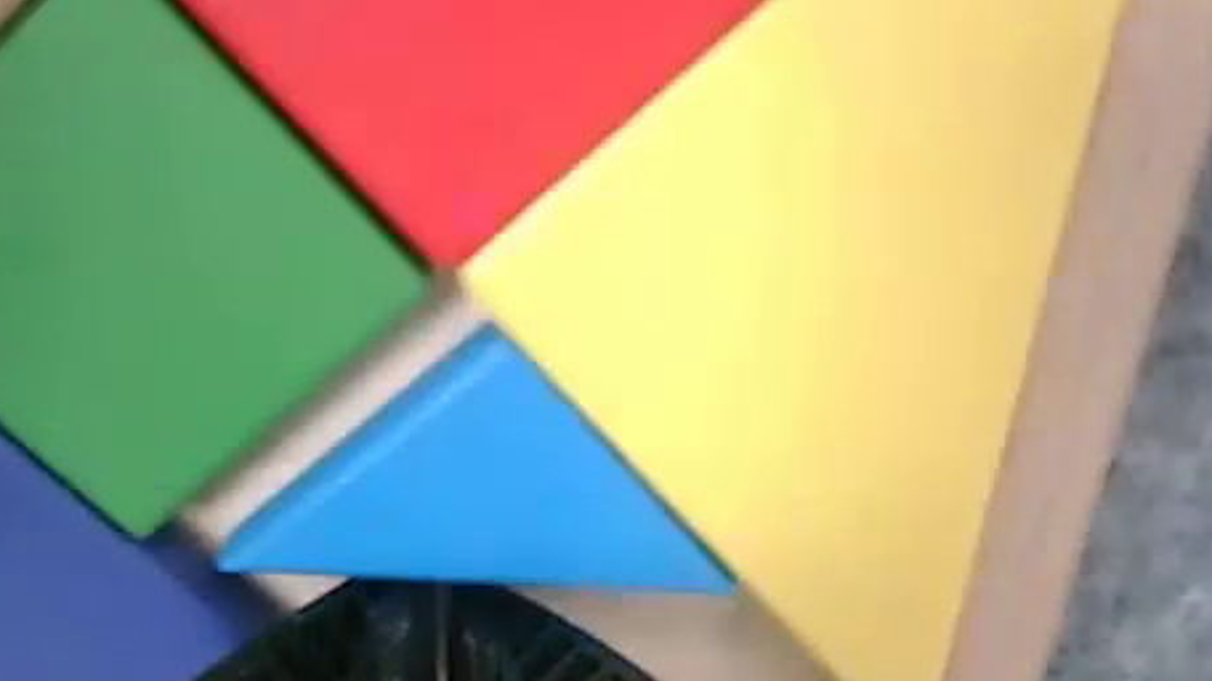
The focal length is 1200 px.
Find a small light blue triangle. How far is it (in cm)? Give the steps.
Location: (471, 488)
Opposite edges: (474, 579), (484, 322)
Size in pixels = √((484 - 474)² + (579 - 322)²) = 257 px
Real size ≈ 2.4 cm
Distance from the camera = focal length · real size / size in pixels = 1200 · 2.4 / 257 = 11.2 cm
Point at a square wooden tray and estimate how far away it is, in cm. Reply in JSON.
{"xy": [1120, 434], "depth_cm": 11.6}
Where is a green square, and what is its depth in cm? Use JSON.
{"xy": [126, 232], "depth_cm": 9.9}
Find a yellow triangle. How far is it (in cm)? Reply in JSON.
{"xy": [841, 299], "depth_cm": 10.2}
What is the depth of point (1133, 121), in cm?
9.8
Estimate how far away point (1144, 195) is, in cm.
10.0
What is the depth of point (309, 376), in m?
0.103
